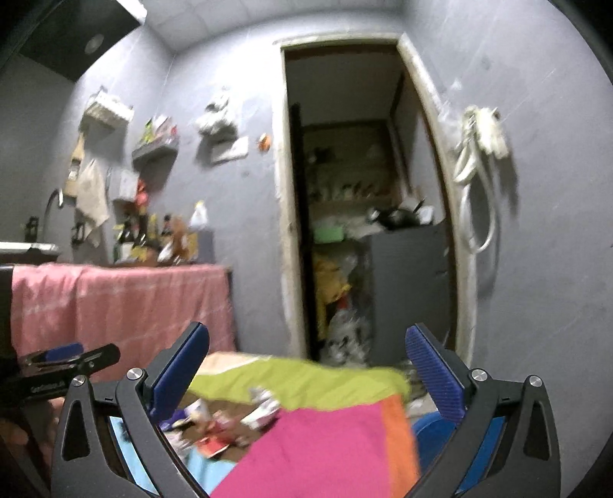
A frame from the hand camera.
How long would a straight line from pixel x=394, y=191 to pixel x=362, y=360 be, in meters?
~1.49 m
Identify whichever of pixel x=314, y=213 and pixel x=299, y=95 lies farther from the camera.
pixel x=314, y=213
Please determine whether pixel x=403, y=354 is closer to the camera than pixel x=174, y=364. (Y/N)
N
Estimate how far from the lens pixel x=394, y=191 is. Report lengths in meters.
~2.02 m
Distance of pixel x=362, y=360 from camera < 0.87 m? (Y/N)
N
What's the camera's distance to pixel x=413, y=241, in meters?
~1.16 m
